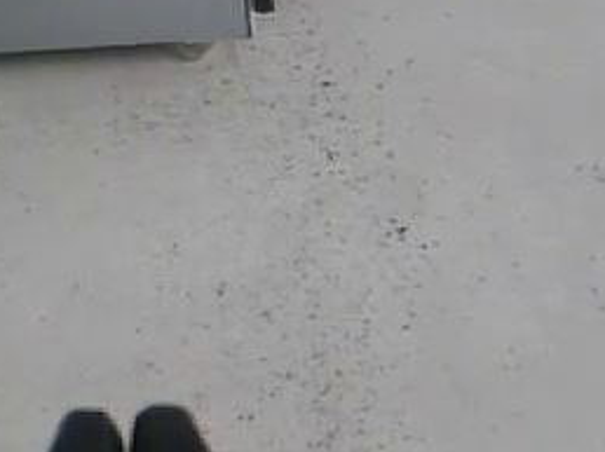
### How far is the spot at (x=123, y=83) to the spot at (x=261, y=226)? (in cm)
About 5cm

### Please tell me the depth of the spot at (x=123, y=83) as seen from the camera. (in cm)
About 26cm

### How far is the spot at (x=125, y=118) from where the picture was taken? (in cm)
About 26cm

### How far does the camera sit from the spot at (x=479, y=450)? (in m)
About 0.22m

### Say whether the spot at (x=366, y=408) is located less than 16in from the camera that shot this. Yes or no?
Yes

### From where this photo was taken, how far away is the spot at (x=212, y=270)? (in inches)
About 9in

